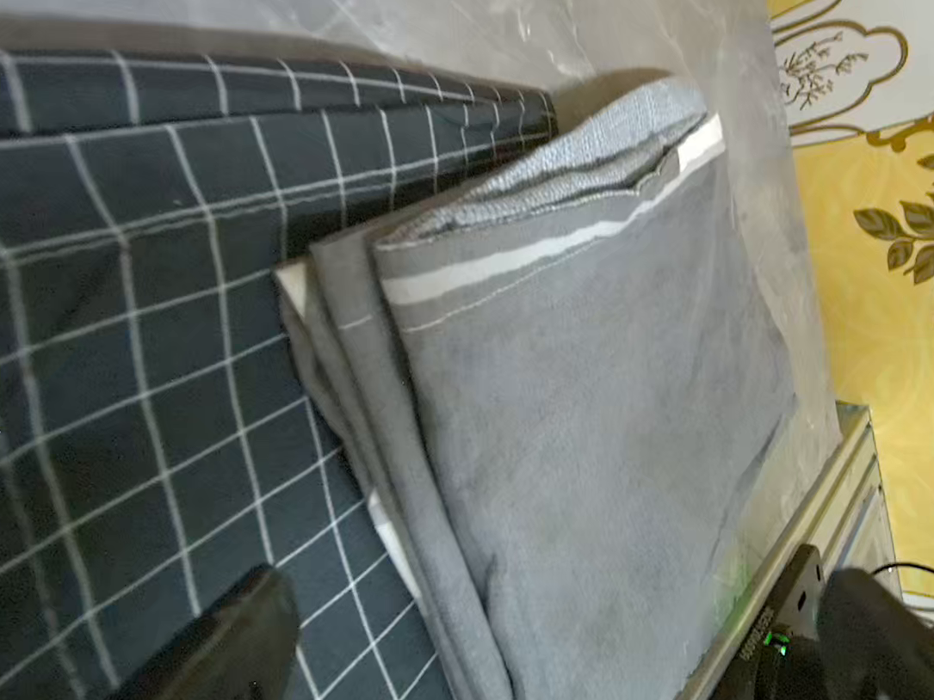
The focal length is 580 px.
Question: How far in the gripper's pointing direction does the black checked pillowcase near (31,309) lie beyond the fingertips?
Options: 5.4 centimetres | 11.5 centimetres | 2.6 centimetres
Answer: 2.6 centimetres

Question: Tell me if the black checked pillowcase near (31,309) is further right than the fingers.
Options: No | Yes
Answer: No

